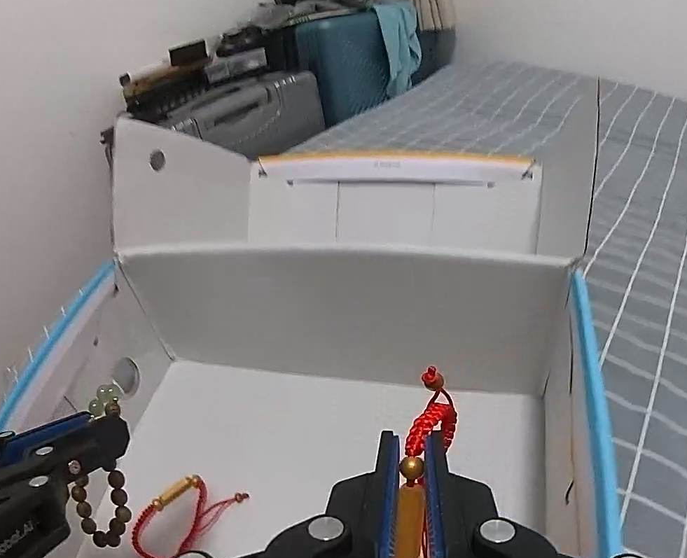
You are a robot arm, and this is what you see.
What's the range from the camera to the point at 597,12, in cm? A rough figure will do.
82 cm.
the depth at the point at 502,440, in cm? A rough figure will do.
26 cm.
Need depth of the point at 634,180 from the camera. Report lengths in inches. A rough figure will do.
23 in.
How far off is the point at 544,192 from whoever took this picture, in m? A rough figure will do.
0.41 m.
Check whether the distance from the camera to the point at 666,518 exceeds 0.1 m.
Yes.
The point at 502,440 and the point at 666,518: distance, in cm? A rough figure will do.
13 cm.
